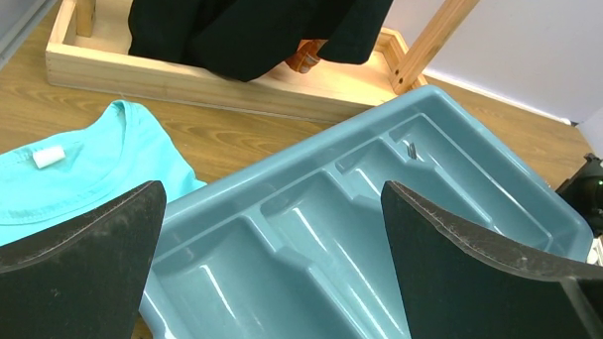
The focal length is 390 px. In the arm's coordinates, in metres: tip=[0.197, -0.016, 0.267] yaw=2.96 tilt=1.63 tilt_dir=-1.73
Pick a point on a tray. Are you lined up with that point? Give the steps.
Tray: pixel (271, 281)
Going straight down, the gripper lands at: (189, 330)
Error right in the image ~ 0.073 m
Error up in the image ~ 0.066 m
Image right, in the arm's axes = (cos(yaw), sin(yaw)) = (cos(2.96), sin(2.96)) = (-0.984, 0.181)
Image up, in the arm's axes = (-sin(yaw), cos(yaw)) = (-0.181, -0.984)
Move = error right * image right + error up * image up = 0.073 * (-0.984, 0.181) + 0.066 * (-0.181, -0.984) = (-0.084, -0.052) m
New position = tip + move = (0.197, -0.016) + (-0.084, -0.052) = (0.113, -0.068) m
Distance to move = sqrt((-0.084)**2 + (-0.052)**2) = 0.099 m
Lined up (within 0.02 m)? 0.099 >= 0.02, so no
